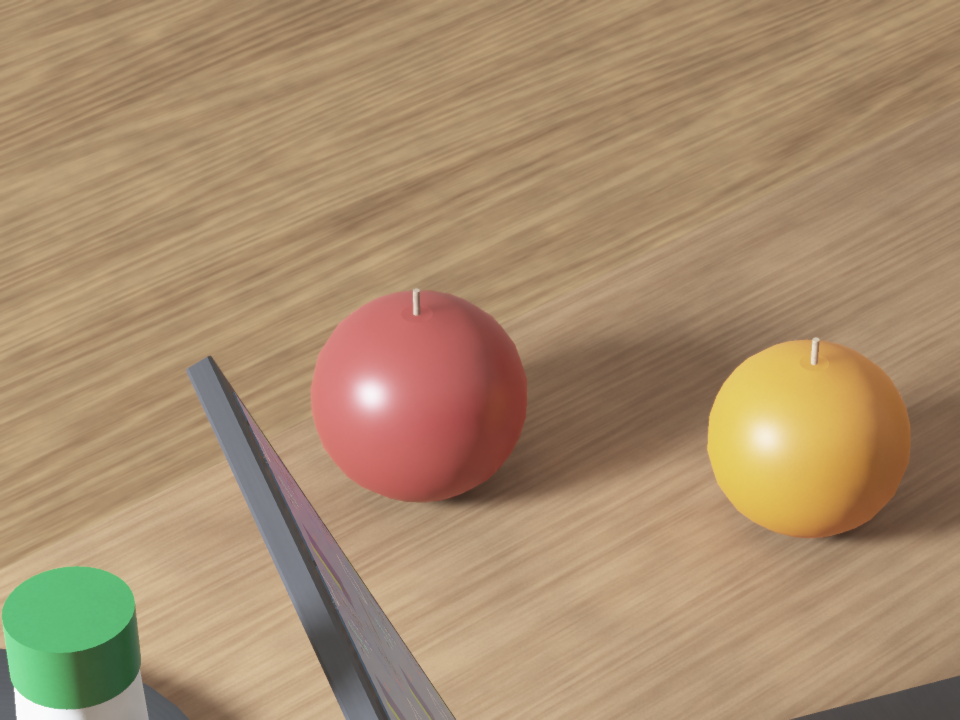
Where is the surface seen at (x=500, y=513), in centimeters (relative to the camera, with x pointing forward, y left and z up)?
(101.1, -0.8, -5.7)

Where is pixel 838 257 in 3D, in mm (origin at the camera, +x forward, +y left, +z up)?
(1150, -151, 43)

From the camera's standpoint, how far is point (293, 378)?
8.174ft

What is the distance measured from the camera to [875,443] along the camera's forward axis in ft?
3.150

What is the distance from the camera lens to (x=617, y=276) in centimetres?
114.0

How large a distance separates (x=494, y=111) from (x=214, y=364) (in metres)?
2.160

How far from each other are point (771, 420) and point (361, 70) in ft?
6.687

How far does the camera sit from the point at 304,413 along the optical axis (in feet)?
8.030

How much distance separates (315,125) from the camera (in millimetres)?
2862

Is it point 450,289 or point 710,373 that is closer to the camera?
point 710,373

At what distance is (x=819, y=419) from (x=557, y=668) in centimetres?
12.7

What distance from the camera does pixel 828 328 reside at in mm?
1107

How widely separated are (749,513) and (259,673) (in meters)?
0.185

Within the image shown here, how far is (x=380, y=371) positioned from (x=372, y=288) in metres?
1.640

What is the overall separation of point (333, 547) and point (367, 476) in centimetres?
22.5

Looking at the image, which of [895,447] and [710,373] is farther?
[710,373]

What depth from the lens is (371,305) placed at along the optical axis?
1001mm

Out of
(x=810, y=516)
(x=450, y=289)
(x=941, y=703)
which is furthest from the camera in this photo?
(x=450, y=289)

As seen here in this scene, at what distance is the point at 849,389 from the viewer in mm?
962

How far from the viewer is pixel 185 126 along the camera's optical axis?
2.863 metres

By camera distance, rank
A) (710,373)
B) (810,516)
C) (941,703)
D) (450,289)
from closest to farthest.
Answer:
1. (941,703)
2. (810,516)
3. (710,373)
4. (450,289)

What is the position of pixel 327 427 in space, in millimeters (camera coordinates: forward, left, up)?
(990, 55, -25)

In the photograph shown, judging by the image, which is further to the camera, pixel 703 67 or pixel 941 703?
pixel 703 67
